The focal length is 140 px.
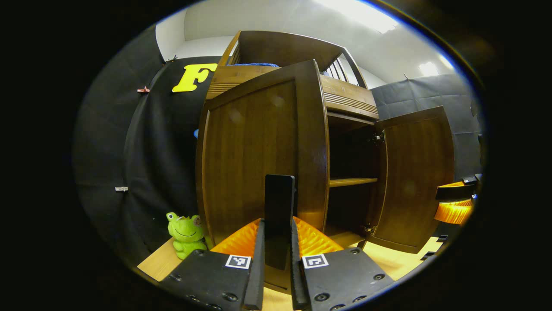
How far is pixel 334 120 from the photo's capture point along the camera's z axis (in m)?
0.41

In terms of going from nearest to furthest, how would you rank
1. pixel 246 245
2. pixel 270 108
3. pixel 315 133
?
pixel 246 245, pixel 315 133, pixel 270 108

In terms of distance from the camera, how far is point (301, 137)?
162 millimetres

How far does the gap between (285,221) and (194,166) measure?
71.3 cm

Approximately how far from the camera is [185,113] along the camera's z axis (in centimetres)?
65.4

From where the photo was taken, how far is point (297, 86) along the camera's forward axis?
0.549 ft

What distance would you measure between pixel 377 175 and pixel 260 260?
484 millimetres

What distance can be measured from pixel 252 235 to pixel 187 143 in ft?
2.44

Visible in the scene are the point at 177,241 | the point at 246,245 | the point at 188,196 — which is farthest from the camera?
the point at 188,196

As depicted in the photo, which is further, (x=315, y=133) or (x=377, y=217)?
(x=377, y=217)

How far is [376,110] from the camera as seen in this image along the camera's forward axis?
1.261 ft

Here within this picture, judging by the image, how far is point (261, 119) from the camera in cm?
19.2

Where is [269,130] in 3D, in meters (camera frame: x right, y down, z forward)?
(-0.008, -0.041, 0.185)

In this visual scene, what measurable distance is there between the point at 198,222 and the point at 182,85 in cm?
91.1

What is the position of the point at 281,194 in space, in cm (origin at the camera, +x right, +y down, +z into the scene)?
(0.6, 3.7, 11.8)

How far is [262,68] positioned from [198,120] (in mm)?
532

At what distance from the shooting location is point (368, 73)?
1.55 m

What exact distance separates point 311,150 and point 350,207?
1.764ft

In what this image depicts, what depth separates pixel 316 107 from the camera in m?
0.15

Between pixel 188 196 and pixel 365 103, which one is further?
pixel 188 196

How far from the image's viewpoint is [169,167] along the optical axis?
611 millimetres

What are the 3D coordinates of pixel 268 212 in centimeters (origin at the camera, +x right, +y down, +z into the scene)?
(-0.6, 5.8, 11.9)

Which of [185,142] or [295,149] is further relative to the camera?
[185,142]
